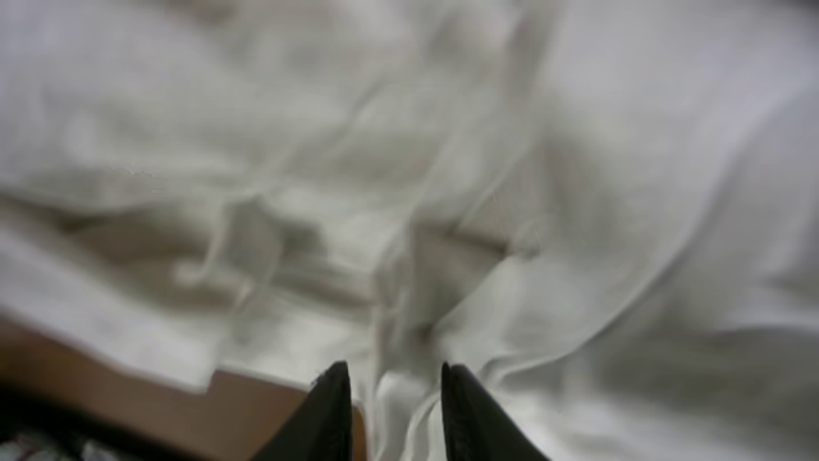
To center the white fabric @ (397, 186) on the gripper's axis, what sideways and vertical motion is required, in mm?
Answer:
Shift 2 mm left and 36 mm up.
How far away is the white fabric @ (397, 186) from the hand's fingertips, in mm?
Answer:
I'd put it at 48 mm.
